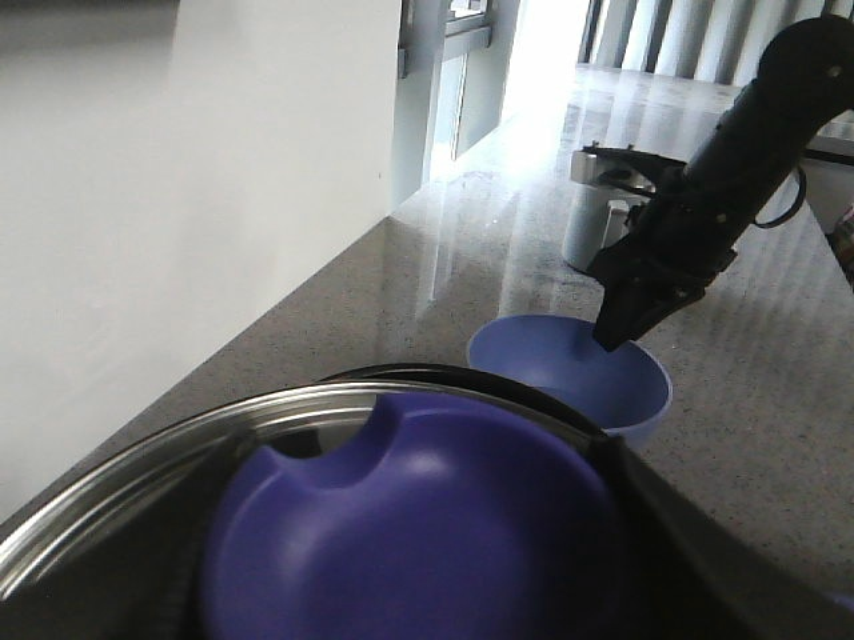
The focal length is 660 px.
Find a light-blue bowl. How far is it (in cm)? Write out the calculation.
Position in the image: (621, 387)
Endpoints: (489, 323), (666, 411)
Apparent size = √((666 - 489)² + (411 - 323)²) = 198 px
Physical size ≈ 14.7 cm
Distance from the camera = focal length × physical size / apparent size = 660 × 14.7 / 198 = 49.0 cm
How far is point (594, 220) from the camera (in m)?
0.734
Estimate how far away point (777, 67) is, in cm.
40.2
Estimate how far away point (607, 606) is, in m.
0.087
